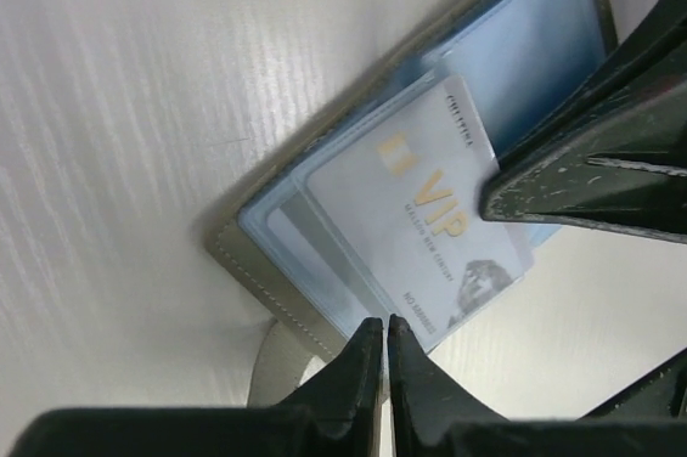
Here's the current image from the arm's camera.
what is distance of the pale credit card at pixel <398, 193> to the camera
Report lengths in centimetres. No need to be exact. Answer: around 15 cm
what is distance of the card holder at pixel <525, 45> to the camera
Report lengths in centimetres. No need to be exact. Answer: around 15 cm
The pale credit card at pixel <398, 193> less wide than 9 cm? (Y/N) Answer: Y
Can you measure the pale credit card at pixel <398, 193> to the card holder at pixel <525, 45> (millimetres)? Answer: around 64 mm
